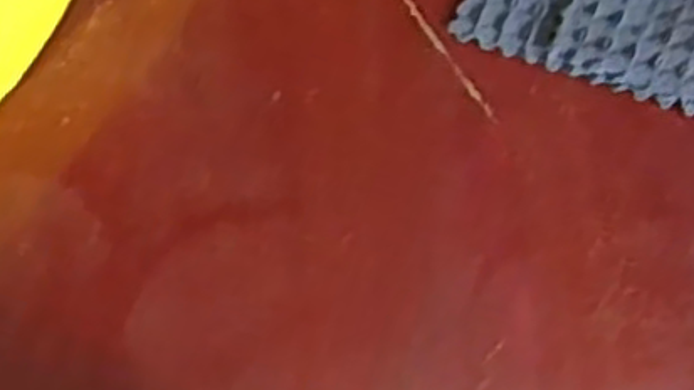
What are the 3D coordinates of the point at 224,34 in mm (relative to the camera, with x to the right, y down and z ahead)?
(-56, -73, 489)

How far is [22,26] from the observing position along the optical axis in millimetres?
447

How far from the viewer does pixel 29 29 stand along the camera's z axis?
453mm

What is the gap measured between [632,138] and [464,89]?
7.6 centimetres

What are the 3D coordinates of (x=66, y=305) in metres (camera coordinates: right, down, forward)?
(-0.112, 0.044, 0.436)

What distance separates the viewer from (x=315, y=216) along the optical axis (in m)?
0.45

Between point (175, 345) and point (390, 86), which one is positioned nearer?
point (175, 345)

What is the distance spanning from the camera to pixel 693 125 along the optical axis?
45.0 cm

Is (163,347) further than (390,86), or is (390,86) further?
(390,86)

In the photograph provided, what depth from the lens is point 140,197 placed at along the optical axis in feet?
1.49

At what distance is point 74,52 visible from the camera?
18.98 inches

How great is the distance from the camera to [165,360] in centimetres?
42.4

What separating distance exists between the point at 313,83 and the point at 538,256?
12.7 centimetres

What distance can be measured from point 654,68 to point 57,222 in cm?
26.2

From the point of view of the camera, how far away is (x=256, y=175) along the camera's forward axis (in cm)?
45.5

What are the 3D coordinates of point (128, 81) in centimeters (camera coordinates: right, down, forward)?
(-9.7, -5.1, 47.8)

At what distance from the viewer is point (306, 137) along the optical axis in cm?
46.2

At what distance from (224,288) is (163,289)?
2.4 centimetres

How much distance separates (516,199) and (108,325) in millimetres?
173

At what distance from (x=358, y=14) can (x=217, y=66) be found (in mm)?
69
